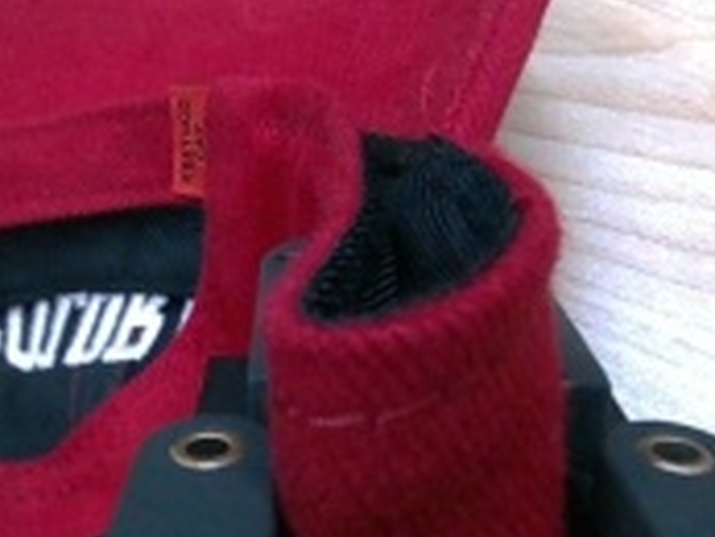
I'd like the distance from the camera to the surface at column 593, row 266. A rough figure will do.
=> approx. 16 cm
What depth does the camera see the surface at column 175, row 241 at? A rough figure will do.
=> approx. 16 cm
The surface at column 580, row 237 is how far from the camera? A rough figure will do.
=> approx. 17 cm
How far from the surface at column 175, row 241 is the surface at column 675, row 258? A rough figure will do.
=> approx. 9 cm
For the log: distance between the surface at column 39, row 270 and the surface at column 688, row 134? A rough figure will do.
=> approx. 13 cm
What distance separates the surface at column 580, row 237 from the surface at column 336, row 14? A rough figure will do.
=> approx. 7 cm
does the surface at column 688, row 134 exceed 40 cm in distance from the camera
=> no
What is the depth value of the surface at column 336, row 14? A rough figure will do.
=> approx. 19 cm
